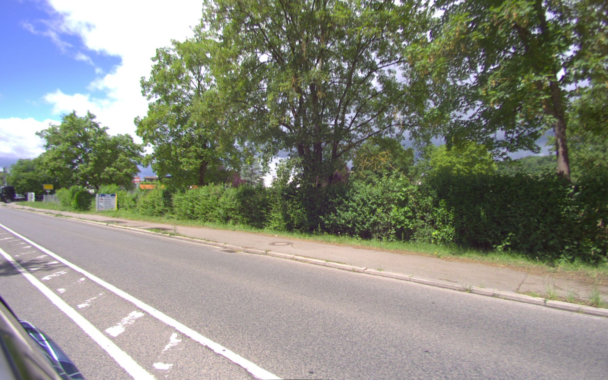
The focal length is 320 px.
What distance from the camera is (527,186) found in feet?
25.6

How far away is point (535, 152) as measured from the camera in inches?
389

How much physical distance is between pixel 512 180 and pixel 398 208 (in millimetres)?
3195

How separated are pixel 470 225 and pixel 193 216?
48.3 ft

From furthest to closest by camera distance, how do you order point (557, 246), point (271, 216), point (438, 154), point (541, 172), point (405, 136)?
1. point (438, 154)
2. point (405, 136)
3. point (271, 216)
4. point (541, 172)
5. point (557, 246)

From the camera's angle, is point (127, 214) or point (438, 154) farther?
point (438, 154)

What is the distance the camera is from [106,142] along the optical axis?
106ft

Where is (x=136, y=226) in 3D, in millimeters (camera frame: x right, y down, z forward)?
(-8525, 1908, 16515)

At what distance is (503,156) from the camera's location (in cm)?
1045

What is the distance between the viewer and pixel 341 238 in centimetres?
1042

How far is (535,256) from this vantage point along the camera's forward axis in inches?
298

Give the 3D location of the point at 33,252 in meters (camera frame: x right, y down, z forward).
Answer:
(-6.90, 1.62, 8.22)

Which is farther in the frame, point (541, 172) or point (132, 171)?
point (132, 171)

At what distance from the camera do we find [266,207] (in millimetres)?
14102

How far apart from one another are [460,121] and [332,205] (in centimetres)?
506

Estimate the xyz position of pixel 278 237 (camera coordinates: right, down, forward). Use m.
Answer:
(-0.75, 1.70, 11.55)

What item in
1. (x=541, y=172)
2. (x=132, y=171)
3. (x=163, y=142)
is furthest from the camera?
(x=132, y=171)

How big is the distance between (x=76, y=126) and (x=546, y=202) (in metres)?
36.4

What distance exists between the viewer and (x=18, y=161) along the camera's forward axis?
205 feet

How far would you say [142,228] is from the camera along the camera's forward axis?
608 inches

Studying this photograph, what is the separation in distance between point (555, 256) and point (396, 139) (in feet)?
23.9

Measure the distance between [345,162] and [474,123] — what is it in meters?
4.20

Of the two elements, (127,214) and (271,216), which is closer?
(271,216)
